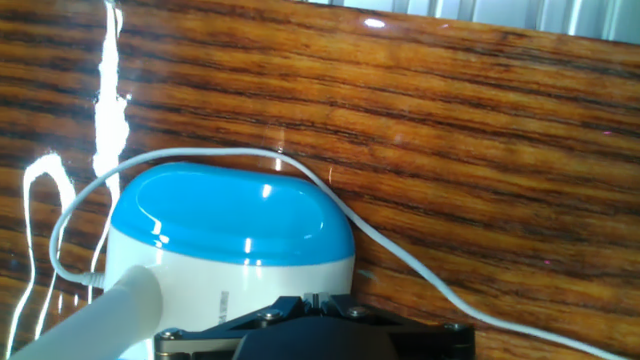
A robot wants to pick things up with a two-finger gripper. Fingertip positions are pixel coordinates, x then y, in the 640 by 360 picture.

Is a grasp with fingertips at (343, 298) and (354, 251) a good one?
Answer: No

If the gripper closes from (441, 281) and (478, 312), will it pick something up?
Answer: No

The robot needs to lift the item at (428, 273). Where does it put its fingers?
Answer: [[447, 316], [472, 276]]

